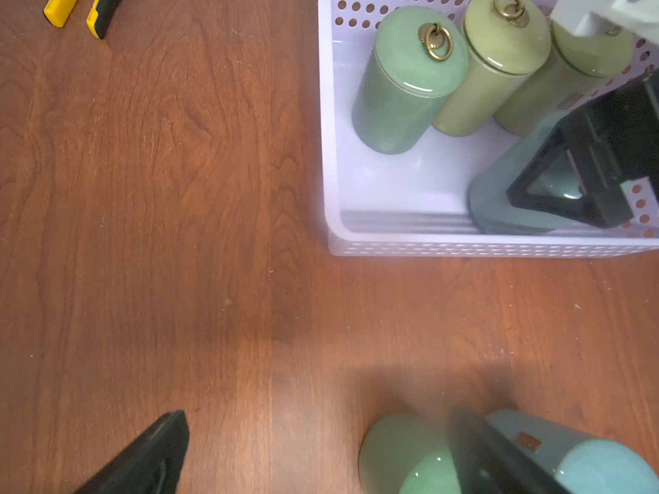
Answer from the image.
- Nudging the tea canister at (585, 60) sideways with fingers on its right side in the camera's view: toward the gripper or away from the gripper?
- Toward the gripper.
- If this photo were printed across a two-page spread, which page would the tea canister at (585, 60) be on, left or right?
- Right.
